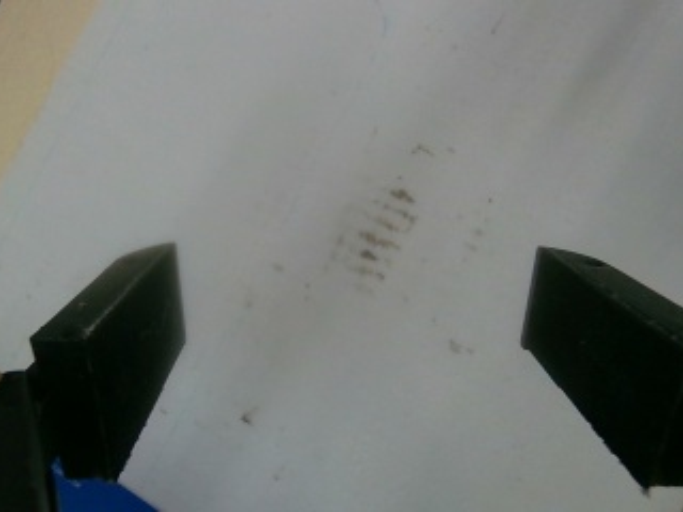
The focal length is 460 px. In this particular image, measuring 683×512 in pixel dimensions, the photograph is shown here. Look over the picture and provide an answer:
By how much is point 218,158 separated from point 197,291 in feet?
0.305

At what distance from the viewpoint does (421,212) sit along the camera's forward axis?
0.310 m

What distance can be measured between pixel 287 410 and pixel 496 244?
6.86 inches

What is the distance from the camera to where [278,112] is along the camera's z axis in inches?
12.53

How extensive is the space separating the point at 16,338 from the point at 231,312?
160mm

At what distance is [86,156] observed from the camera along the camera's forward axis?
32.2 cm

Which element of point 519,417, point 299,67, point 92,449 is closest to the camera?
point 92,449

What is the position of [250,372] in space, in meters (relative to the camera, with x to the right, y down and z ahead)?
(-0.061, 0.078, 0.307)

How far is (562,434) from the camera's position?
29.8 cm

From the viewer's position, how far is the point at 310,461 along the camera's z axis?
301 millimetres

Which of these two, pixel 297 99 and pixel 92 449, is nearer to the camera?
pixel 92 449

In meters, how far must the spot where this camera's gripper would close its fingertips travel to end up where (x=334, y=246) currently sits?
0.197

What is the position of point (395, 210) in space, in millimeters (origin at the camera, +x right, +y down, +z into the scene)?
(35, -30, 310)

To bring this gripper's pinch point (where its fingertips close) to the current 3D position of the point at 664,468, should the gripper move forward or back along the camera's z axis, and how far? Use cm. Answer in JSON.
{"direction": "back", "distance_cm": 4.2}

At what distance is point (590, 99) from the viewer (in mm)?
311

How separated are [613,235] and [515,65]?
0.127 m

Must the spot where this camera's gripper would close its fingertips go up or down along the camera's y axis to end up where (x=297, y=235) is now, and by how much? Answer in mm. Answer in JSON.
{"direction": "up", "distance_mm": 21}

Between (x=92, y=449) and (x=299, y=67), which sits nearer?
(x=92, y=449)

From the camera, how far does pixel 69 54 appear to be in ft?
1.078

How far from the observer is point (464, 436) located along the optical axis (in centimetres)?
30.0

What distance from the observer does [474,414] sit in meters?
0.300

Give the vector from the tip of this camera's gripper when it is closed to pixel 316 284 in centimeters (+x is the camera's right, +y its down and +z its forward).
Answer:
(-1.8, 1.2, 19.5)

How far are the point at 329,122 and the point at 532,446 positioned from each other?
0.810ft

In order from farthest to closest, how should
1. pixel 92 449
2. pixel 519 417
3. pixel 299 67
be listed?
pixel 299 67 > pixel 519 417 > pixel 92 449

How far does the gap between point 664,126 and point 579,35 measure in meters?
0.080

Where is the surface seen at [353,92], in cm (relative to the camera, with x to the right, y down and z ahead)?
(0.7, -11.1, 31.7)
